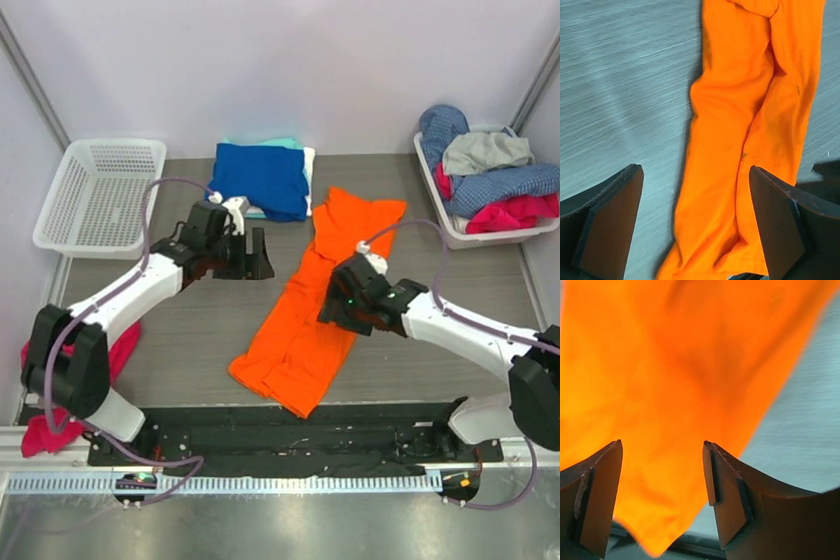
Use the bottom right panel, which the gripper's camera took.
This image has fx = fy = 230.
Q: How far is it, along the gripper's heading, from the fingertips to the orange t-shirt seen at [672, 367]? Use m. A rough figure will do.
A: 0.07 meters from the fingertips.
